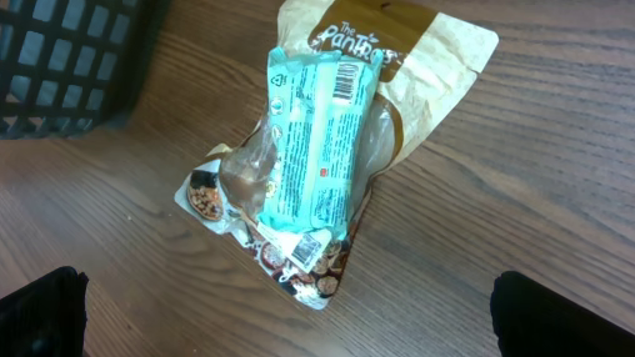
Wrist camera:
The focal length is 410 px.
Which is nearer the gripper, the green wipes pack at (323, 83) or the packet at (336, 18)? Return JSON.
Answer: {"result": "green wipes pack"}
